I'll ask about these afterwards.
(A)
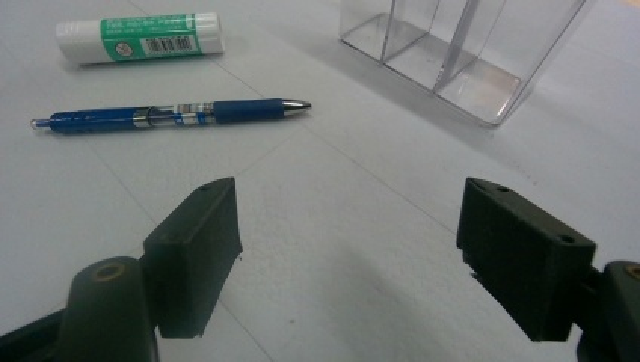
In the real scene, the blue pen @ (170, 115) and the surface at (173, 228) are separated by 13.5cm, point to point.
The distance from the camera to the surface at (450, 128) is 19.8cm.
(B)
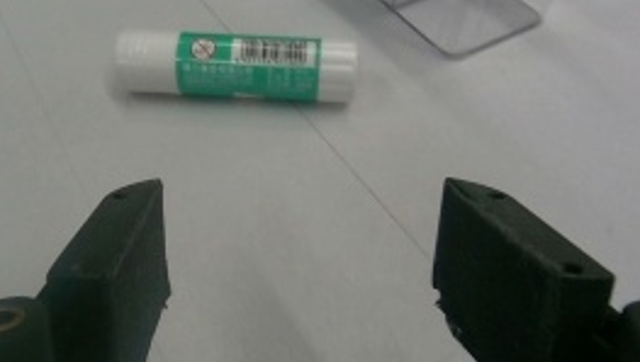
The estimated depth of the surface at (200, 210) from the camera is 19.0cm.
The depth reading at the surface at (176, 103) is 22.0cm.
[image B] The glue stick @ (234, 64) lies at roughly 20.5cm from the camera.
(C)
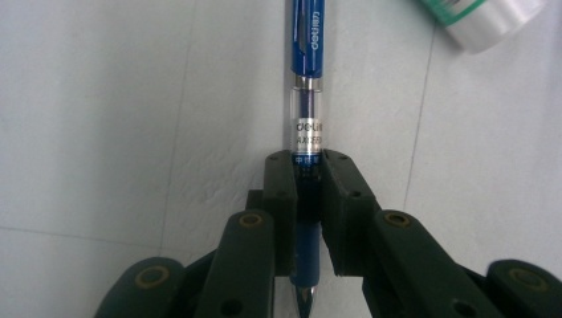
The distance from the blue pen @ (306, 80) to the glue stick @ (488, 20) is 6.8cm.
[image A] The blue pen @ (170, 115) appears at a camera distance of 18.3cm.
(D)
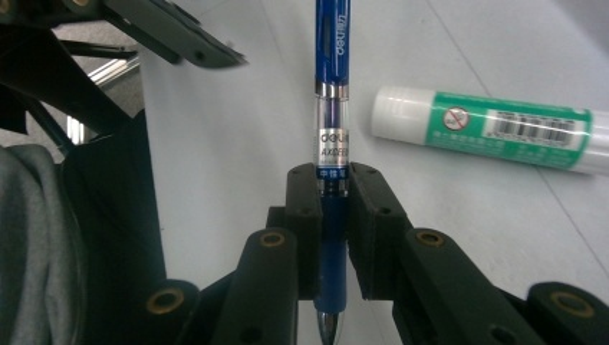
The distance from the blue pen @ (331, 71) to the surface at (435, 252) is 5.3cm.
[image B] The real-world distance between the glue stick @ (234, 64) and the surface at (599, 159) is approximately 14.5cm.
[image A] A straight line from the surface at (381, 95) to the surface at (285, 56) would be 7.6cm long.
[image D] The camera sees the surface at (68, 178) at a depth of 34.5cm.
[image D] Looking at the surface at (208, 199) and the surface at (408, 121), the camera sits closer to the surface at (408, 121).
